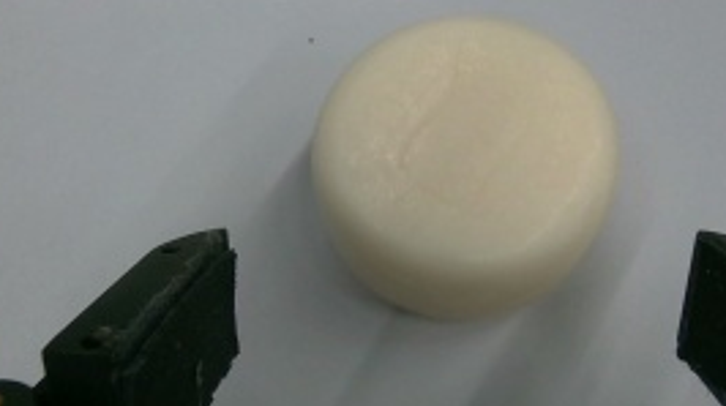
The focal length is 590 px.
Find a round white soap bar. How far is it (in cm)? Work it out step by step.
Location: (465, 151)
Edges: (315, 168), (615, 168)
Span in the image = 615 - 315 = 300 px
True span: about 6.0 cm
Distance from the camera = focal length * true span / span in the image = 590 * 6.0 / 300 = 11.8 cm
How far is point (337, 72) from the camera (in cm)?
17.2
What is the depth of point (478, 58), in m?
0.13
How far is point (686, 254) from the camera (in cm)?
15.0
